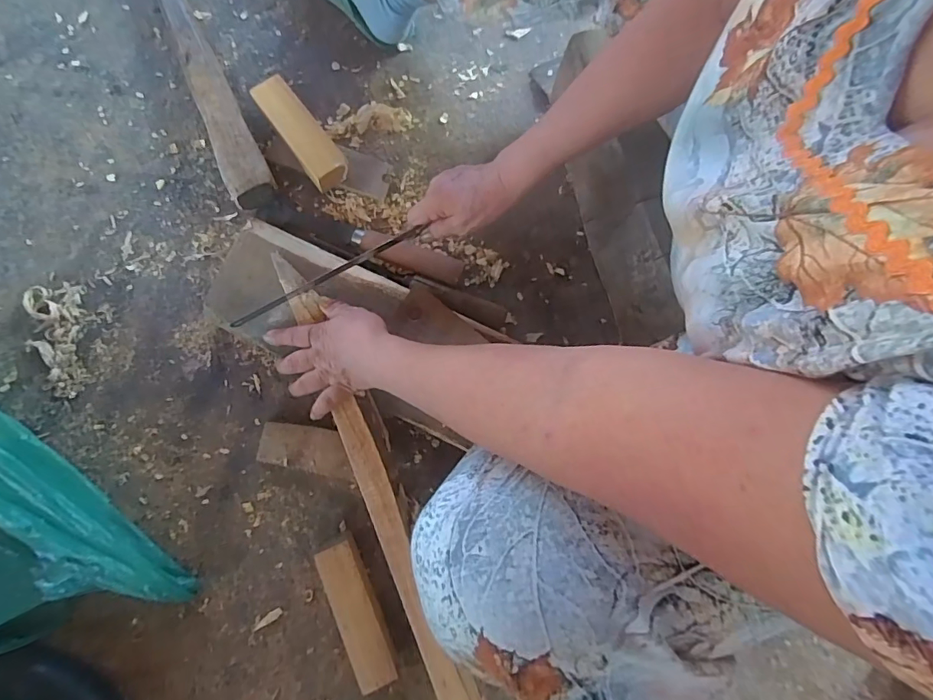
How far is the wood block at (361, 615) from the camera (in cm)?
47.8
